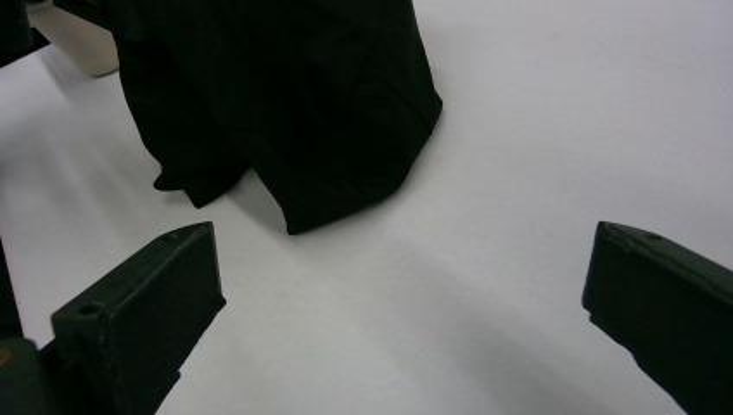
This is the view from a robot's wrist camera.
> Check whether the distance from the camera to the spot at pixel (446, 28) exceeds 0.1 meters.
Yes
> Say the depth of the spot at pixel (374, 324). Give it in m. Reply in plain English.
It's 0.159 meters away.
> i need the depth for the spot at pixel (369, 289)
Give it in m. Reply in plain English.
Roughly 0.169 meters.
> From the camera, how far is the spot at pixel (149, 296) in m? Reply in plain English.
The camera is 0.065 meters from the spot at pixel (149, 296).
> How far away does the spot at pixel (599, 44) sit from the point where this was shot in m? Reply in plain English.
The camera is 0.237 meters from the spot at pixel (599, 44).
> In this picture, how far from the camera is the spot at pixel (638, 313) in m? Reply in plain English.
0.074 meters or so.
